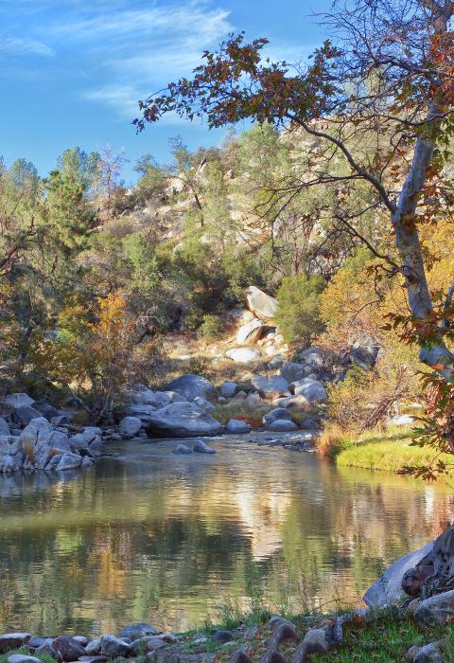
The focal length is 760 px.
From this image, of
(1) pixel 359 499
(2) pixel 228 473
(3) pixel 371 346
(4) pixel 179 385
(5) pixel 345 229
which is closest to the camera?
(5) pixel 345 229

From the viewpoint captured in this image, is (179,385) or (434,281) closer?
(434,281)

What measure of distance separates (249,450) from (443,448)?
2166 cm

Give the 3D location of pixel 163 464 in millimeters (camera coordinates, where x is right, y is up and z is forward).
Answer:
(-2163, -4501, 25594)

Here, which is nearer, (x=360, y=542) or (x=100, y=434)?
(x=360, y=542)

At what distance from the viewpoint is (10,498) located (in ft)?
63.1

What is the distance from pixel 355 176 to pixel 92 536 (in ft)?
33.1

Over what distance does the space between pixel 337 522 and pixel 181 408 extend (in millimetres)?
19829

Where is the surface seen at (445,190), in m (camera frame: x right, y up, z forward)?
(2.35, 1.51, 8.11)

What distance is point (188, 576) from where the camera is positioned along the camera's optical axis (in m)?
12.0

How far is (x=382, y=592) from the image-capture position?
904cm

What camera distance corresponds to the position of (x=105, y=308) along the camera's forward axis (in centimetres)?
3712

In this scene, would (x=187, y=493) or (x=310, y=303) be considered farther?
(x=310, y=303)

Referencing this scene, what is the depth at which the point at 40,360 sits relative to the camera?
34031 millimetres

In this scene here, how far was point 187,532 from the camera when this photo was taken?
15266 mm

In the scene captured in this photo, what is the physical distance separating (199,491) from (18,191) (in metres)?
59.8

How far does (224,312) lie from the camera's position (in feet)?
197

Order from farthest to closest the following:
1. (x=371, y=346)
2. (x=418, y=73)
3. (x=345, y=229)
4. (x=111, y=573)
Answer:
(x=371, y=346), (x=111, y=573), (x=345, y=229), (x=418, y=73)

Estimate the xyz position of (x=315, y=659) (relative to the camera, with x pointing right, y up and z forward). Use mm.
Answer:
(636, -2358, 5438)

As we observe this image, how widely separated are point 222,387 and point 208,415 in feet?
29.4

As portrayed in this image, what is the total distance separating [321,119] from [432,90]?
1.39 metres

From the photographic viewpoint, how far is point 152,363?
124 feet

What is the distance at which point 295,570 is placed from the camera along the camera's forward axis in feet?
39.9
